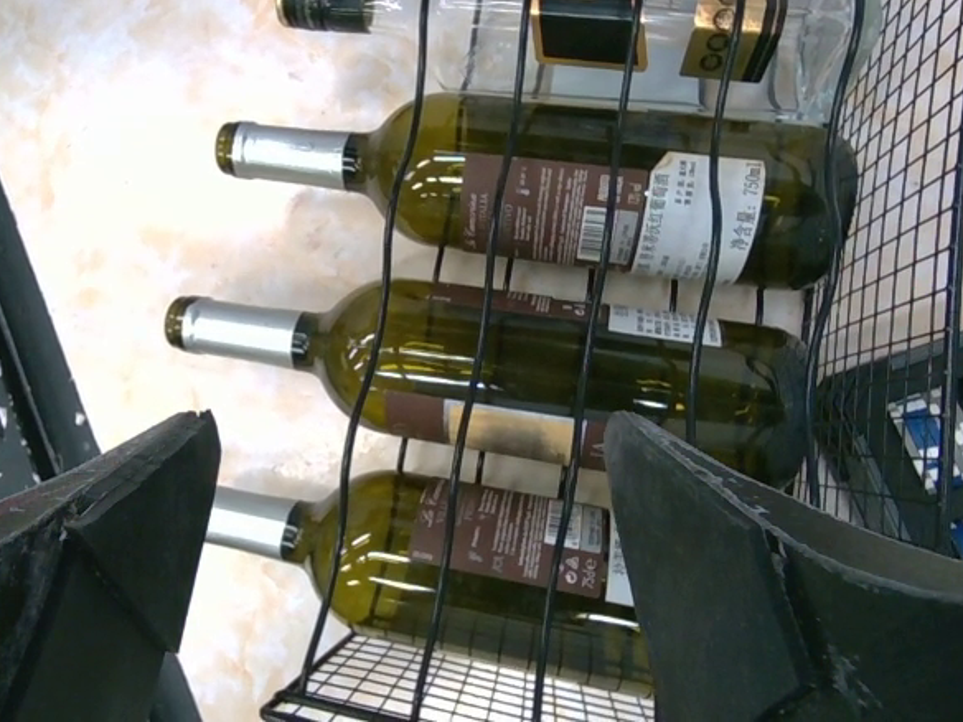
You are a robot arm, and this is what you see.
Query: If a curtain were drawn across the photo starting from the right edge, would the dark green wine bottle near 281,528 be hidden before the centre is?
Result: no
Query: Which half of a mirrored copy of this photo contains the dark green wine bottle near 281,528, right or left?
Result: right
